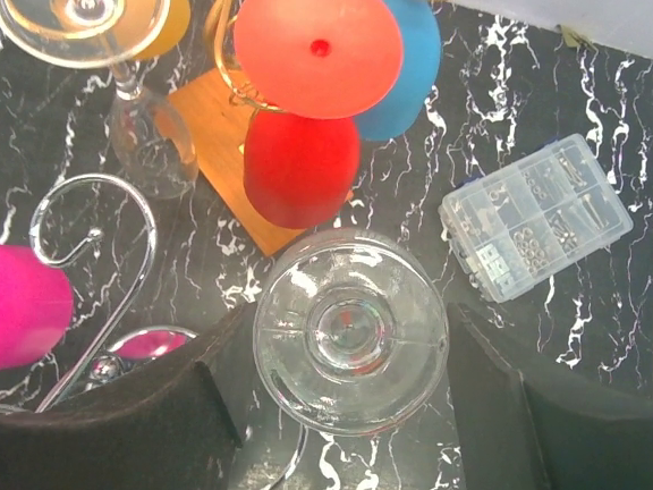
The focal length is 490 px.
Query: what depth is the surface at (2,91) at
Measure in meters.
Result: 0.556 meters from the camera.
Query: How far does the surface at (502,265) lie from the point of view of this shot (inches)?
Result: It's 20.9 inches away.
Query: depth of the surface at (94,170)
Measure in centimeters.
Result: Maybe 54.7 centimeters.
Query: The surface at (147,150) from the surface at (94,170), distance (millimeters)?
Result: That's roughly 237 millimeters.
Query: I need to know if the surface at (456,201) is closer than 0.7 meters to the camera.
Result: Yes
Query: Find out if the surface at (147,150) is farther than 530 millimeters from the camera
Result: No
